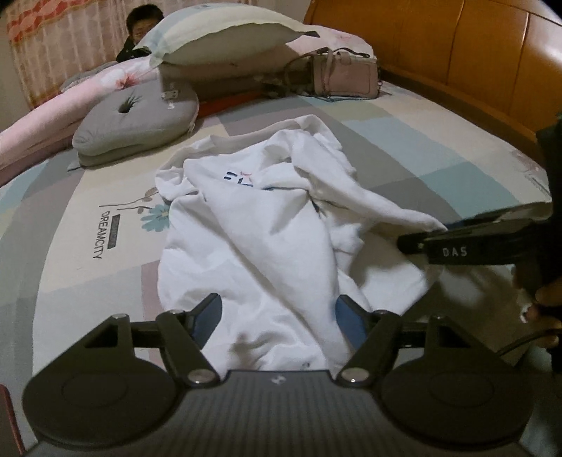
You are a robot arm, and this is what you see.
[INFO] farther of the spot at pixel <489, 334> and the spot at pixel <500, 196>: the spot at pixel <500, 196>
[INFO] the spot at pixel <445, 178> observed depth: 14.6 in
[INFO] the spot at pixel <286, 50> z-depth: 26.5 in
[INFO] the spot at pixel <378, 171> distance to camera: 15.1 in
